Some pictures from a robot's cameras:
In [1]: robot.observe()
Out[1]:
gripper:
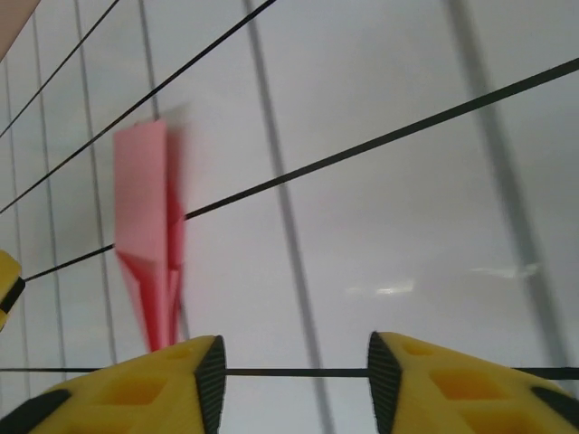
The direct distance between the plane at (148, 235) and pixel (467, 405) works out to 0.233 meters.
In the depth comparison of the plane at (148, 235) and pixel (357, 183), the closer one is pixel (357, 183).
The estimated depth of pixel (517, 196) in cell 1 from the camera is 0.128 meters.
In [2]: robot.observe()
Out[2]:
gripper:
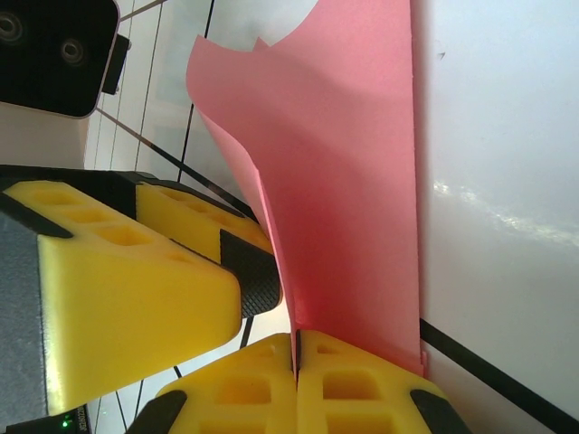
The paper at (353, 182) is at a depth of 0.095 meters.
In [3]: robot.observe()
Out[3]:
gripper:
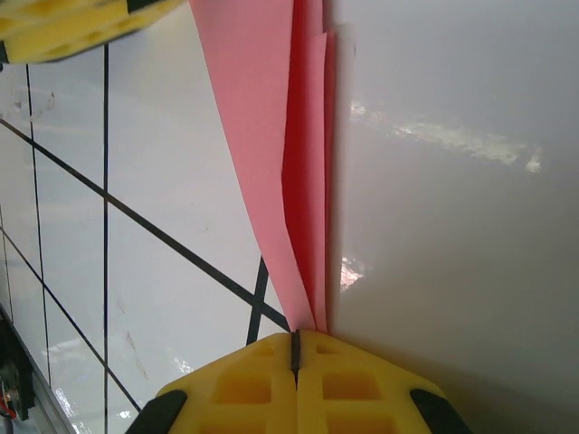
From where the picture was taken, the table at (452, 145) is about 0.064 meters away.
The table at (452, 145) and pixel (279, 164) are 0.039 meters apart.
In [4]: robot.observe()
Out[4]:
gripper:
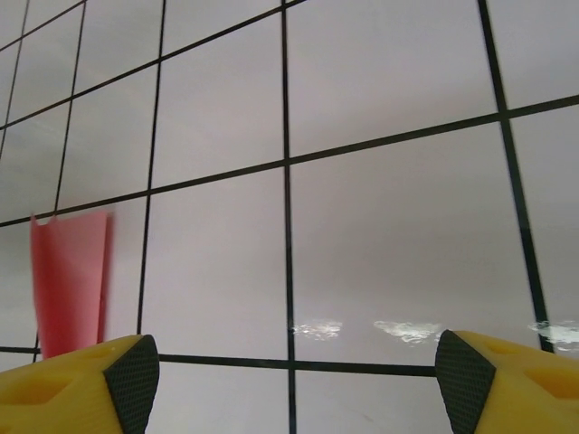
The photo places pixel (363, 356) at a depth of 0.151 meters.
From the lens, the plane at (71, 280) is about 0.247 meters away.
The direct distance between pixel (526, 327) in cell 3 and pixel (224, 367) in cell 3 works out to 0.056 meters.
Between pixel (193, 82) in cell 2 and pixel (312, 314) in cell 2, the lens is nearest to pixel (312, 314) in cell 2.
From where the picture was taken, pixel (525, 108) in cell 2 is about 0.065 meters away.
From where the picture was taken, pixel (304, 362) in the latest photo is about 0.162 meters away.
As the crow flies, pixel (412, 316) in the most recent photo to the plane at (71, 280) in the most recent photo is 0.226 meters.
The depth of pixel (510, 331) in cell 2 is 0.064 meters.
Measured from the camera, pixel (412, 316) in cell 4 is 0.146 meters away.
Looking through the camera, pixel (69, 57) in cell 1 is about 0.353 meters away.
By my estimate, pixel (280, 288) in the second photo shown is 0.108 meters from the camera.
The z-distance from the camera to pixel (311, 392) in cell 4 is 0.158 meters.
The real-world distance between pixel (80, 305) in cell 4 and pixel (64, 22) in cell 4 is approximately 0.268 meters.
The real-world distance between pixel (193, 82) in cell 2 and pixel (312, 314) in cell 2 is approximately 0.128 meters.
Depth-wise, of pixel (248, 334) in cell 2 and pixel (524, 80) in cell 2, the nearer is pixel (524, 80) in cell 2.
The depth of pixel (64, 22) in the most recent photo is 0.330 meters.
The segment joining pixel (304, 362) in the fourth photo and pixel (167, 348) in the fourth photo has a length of 0.083 meters.
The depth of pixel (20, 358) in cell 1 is 0.420 meters.
